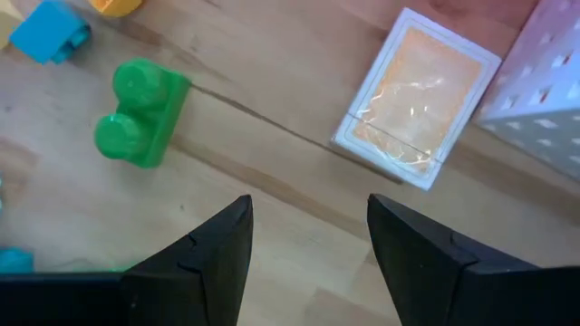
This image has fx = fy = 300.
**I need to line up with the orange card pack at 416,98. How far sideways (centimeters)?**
right by 6.5

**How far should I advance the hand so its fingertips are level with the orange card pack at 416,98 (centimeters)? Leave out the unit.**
8.1

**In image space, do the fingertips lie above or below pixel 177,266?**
above

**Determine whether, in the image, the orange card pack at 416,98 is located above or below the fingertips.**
above

